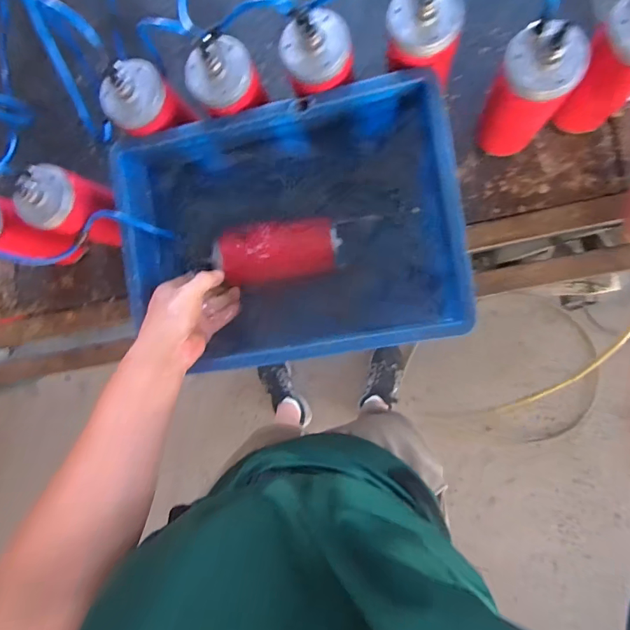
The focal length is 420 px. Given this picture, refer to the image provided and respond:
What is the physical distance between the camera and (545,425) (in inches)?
51.20

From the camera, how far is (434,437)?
4.363 ft

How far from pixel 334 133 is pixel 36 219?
0.388 m

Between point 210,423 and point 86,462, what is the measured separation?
3.719 ft

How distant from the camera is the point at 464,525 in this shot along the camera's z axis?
48.07 inches

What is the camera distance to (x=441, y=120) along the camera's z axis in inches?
17.86

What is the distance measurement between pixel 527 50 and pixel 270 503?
48.9 cm

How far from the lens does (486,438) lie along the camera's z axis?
4.395 ft

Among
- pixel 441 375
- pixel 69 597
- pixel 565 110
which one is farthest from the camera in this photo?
pixel 441 375

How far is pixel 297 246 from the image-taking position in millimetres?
560

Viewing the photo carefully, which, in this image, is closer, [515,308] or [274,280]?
[274,280]

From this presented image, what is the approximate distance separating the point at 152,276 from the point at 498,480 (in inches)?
50.10

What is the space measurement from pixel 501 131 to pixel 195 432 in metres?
1.320

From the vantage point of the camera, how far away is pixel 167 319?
1.497 ft

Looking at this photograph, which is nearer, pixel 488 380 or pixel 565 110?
pixel 565 110

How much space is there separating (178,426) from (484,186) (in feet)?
4.156

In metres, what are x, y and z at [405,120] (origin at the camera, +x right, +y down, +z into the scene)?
(0.111, -0.238, 0.511)

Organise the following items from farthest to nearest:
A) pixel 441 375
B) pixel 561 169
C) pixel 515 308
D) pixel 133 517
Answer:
1. pixel 441 375
2. pixel 515 308
3. pixel 561 169
4. pixel 133 517

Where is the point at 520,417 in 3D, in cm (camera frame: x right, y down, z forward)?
(64.9, 32.5, 132.2)

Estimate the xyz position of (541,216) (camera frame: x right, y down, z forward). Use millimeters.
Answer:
(309, -135, 570)

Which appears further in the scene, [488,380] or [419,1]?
[488,380]

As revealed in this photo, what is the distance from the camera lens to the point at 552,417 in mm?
1288

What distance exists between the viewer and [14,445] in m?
1.682
